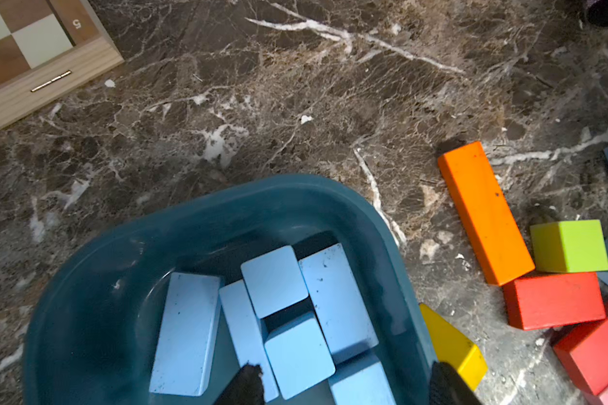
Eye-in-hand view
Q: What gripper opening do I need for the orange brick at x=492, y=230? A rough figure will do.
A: 0.03 m
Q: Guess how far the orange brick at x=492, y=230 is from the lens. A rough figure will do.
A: 0.22 m
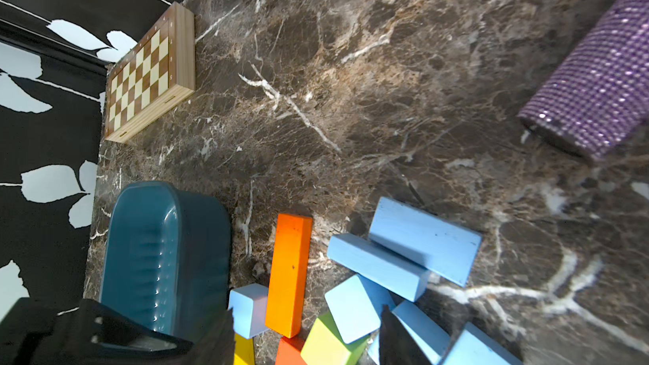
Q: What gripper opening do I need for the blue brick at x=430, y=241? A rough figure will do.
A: 0.03 m
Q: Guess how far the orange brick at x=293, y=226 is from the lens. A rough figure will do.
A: 0.22 m
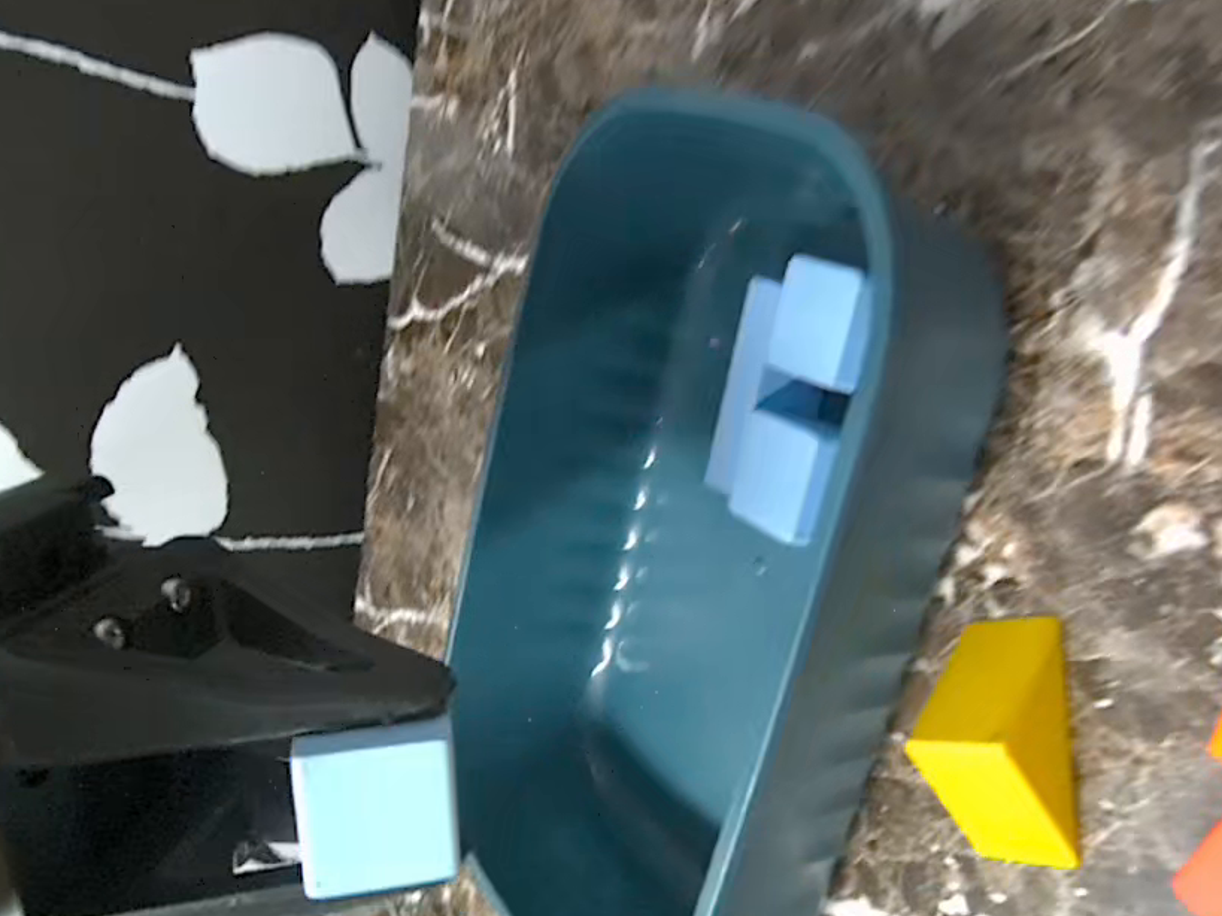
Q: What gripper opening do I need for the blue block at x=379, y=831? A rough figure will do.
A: 0.03 m
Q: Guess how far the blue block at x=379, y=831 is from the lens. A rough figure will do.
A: 0.20 m
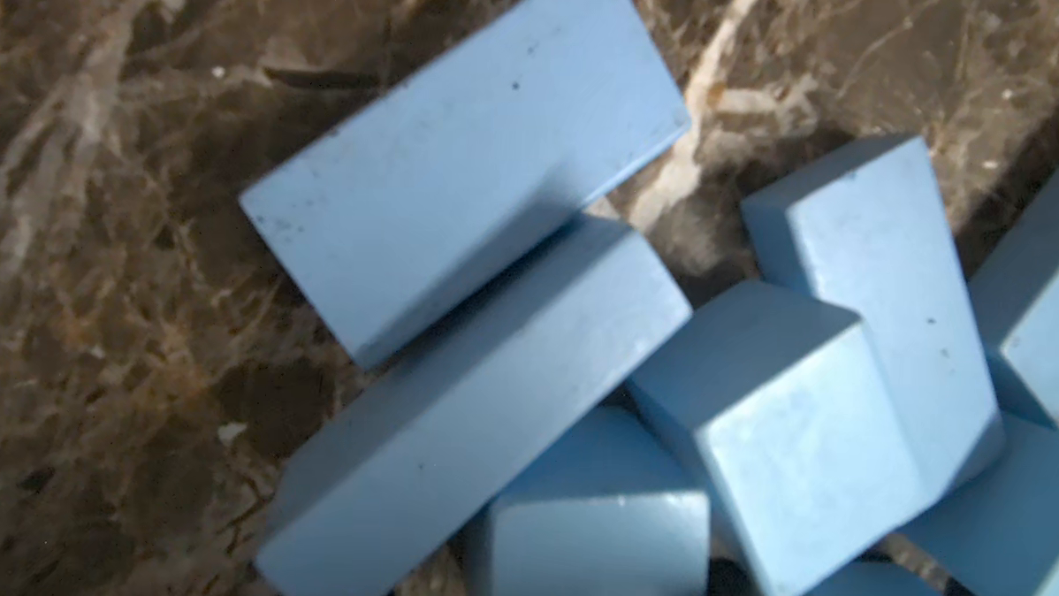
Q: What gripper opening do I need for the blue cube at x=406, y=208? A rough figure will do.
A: 0.03 m
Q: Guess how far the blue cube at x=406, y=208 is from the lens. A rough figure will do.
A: 0.08 m
